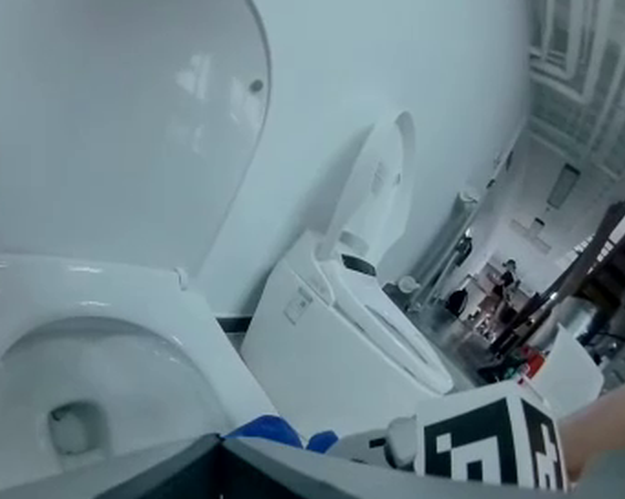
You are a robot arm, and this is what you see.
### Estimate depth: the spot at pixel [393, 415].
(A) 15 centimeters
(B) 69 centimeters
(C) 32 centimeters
B

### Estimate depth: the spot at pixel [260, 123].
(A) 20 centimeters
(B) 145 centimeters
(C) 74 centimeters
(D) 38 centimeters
D

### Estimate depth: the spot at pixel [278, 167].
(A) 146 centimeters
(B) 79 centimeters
B

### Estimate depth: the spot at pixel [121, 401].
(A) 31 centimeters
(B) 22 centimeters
A

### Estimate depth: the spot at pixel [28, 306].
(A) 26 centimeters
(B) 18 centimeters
B

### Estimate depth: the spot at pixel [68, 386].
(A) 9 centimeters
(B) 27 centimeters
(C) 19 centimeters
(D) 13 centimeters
B

